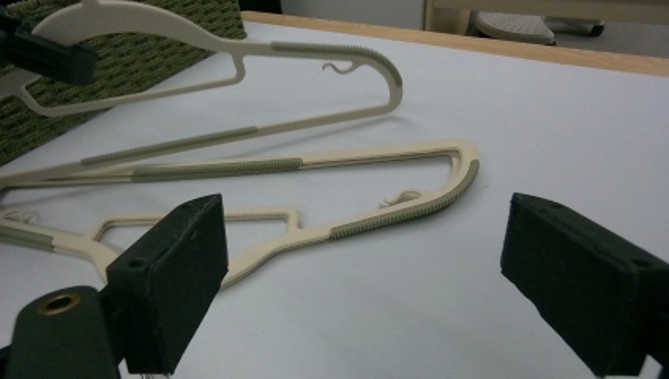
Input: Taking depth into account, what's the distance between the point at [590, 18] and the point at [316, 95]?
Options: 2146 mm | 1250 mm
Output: 1250 mm
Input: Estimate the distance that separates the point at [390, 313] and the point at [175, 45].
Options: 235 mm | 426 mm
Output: 426 mm
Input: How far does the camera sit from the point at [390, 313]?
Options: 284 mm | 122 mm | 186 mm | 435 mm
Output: 186 mm
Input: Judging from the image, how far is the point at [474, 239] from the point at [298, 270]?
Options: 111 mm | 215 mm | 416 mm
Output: 111 mm
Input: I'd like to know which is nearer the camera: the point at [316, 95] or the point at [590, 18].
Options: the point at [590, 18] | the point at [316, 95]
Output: the point at [316, 95]
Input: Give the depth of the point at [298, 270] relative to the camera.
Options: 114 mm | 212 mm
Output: 212 mm
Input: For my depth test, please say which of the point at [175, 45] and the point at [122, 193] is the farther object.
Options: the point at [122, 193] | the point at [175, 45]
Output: the point at [175, 45]
